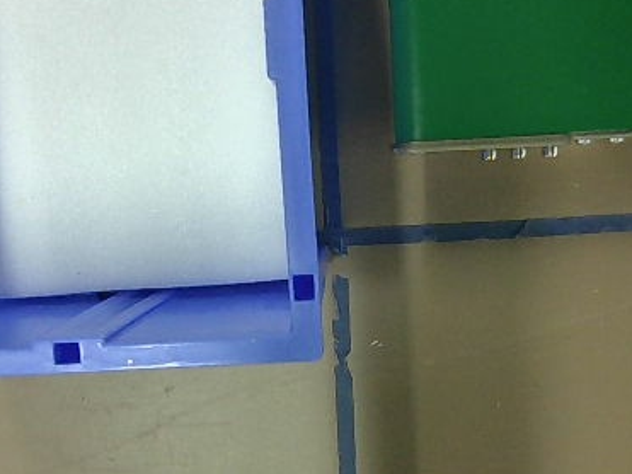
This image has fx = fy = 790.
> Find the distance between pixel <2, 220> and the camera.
~0.415m
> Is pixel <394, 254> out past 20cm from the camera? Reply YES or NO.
YES
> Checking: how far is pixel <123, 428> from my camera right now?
~0.457m
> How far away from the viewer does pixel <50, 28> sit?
~0.410m
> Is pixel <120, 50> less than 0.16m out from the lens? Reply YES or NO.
NO
